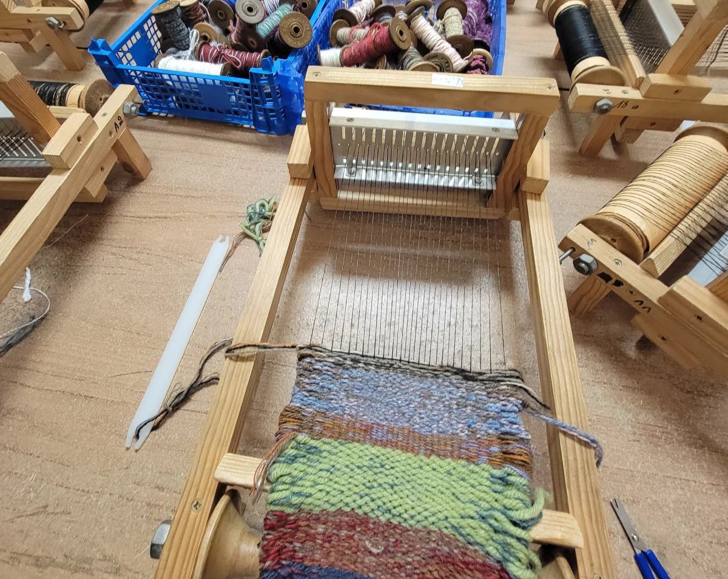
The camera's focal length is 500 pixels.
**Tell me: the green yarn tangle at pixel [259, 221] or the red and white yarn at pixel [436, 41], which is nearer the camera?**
the green yarn tangle

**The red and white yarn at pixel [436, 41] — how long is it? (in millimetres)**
around 97 mm

